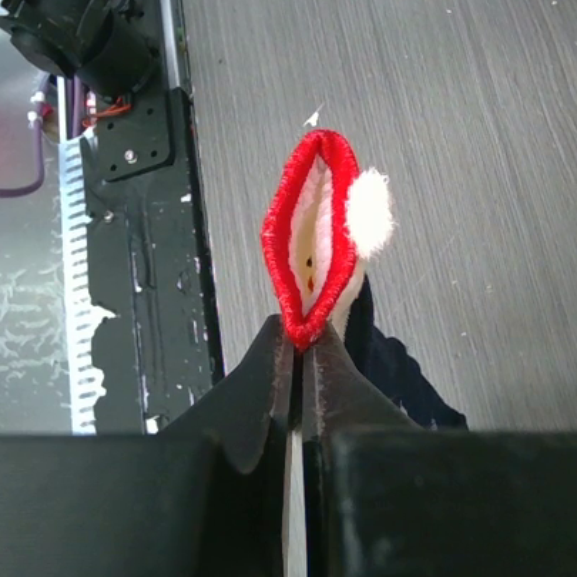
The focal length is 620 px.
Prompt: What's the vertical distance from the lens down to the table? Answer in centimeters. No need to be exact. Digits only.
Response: 41

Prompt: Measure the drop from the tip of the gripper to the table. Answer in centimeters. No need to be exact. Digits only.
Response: 27

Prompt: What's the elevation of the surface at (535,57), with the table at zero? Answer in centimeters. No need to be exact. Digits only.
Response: 0

